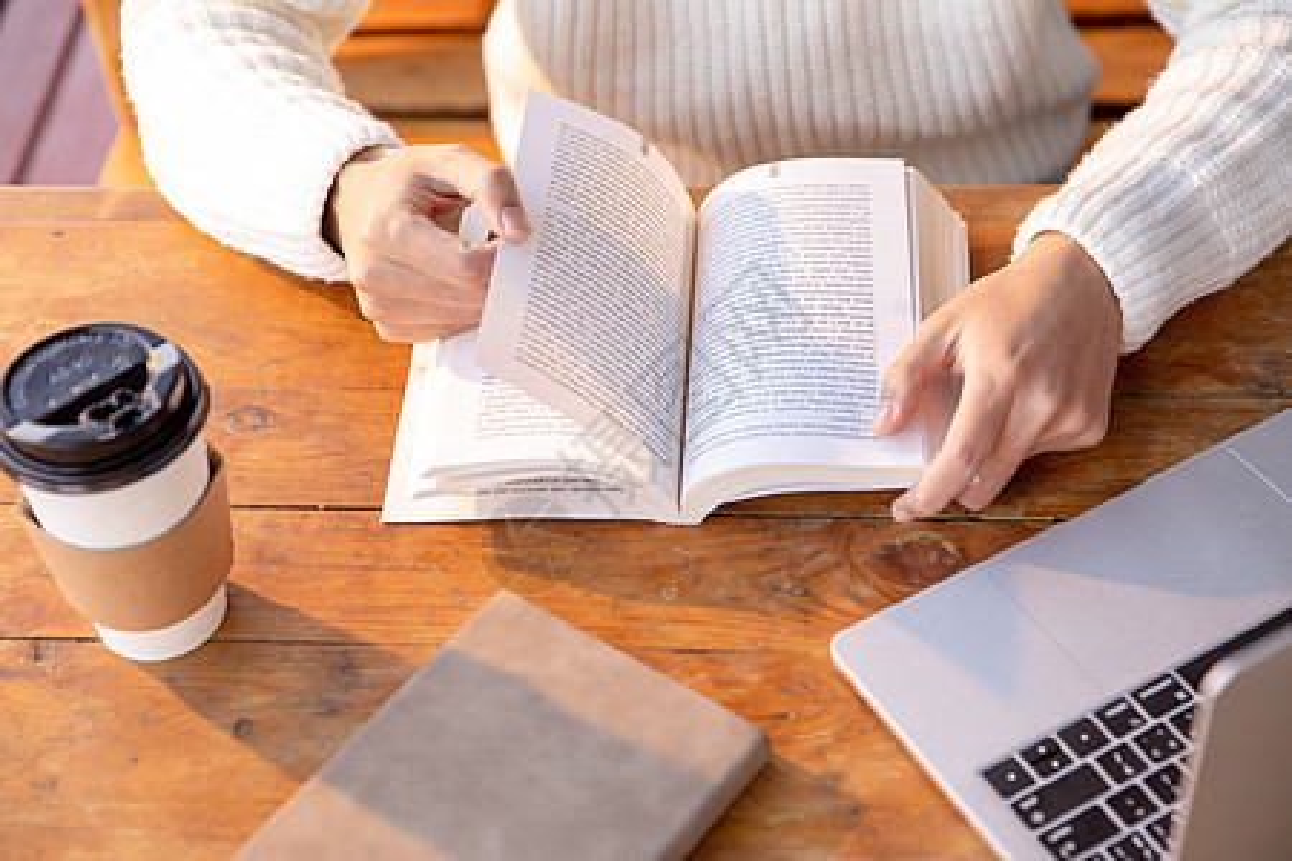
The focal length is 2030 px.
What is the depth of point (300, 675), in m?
0.835
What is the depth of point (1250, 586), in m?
0.839
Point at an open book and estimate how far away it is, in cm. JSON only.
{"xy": [681, 340], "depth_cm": 93.6}
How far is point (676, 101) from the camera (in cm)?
117.6
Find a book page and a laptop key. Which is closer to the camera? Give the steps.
Book page: at (598, 285), depth ≈ 90.6 cm
Laptop key: at (1060, 796), depth ≈ 77.4 cm
Depths: 77.4 < 90.6
Answer: laptop key
